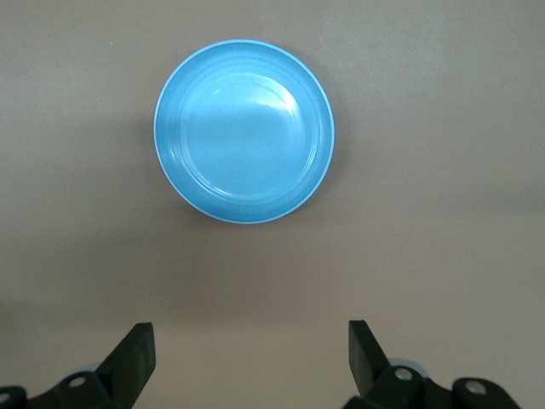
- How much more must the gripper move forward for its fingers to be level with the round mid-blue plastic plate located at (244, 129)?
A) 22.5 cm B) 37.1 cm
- A
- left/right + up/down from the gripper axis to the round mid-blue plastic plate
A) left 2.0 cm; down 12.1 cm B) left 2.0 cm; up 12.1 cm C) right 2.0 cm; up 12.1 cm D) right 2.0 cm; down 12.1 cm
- B
